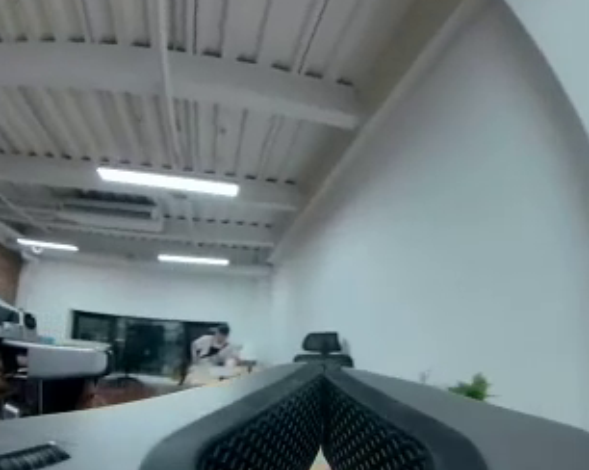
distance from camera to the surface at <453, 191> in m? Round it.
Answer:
1.9
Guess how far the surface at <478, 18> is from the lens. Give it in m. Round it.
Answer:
1.5
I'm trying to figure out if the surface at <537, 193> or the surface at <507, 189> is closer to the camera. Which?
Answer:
surface at <537, 193>
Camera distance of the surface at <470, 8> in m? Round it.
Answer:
1.5
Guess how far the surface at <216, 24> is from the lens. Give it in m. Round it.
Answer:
2.3
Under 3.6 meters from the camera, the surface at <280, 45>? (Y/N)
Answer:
Y
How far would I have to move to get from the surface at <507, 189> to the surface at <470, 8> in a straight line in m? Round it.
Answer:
1.3
